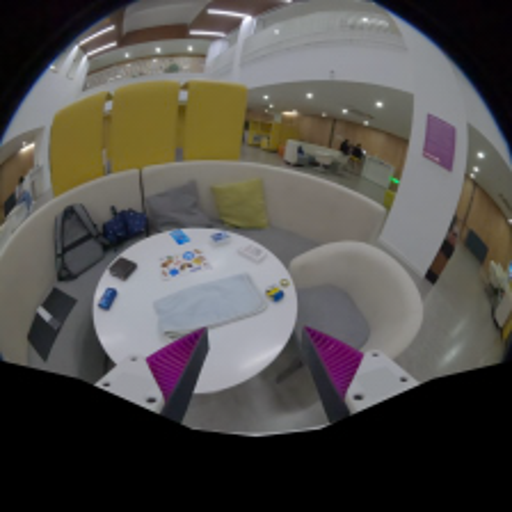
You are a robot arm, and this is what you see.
> What's the yellow cushion's width?
a. 36 cm
b. 56 cm
a. 36 cm
> Work out which of the round white table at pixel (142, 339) and the white rounded chair is closer to the camera.
a. the round white table
b. the white rounded chair
a. the round white table
> From this vantage point, how far off is the yellow cushion?
a. 250 cm
b. 151 cm
b. 151 cm
